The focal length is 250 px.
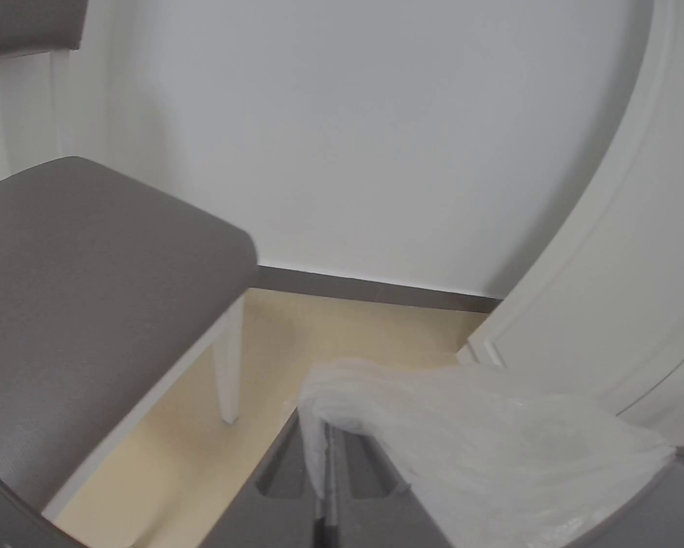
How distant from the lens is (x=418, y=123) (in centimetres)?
50.5

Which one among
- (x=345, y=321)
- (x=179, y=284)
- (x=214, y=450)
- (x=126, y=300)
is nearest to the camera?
(x=126, y=300)

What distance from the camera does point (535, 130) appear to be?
0.532m

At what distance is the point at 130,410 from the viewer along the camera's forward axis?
9.6cm

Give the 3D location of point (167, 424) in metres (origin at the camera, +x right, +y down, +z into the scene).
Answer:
(-0.343, 0.304, 0.388)

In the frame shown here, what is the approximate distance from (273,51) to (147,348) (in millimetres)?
532

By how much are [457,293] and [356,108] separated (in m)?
0.731

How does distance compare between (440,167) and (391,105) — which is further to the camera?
(440,167)

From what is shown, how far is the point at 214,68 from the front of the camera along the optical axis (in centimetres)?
36.6

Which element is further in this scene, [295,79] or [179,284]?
[295,79]

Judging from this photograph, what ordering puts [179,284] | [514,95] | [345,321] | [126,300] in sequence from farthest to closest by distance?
1. [345,321]
2. [514,95]
3. [179,284]
4. [126,300]

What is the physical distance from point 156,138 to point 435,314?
1013mm

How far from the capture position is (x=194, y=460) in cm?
36.0

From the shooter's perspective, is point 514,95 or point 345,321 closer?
point 514,95

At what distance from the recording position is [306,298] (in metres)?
0.791

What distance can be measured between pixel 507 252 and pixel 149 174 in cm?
111.1

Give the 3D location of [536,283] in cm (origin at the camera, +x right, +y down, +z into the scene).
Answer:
(49.1, 2.4, 55.1)

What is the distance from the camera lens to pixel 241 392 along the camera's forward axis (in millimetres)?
502

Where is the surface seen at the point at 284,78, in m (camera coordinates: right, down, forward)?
(-0.107, -0.383, 0.408)

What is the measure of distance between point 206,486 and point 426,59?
36.79 inches

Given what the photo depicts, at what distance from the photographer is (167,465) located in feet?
1.086

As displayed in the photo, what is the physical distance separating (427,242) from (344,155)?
36.6 cm

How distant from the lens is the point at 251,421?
1.510 ft
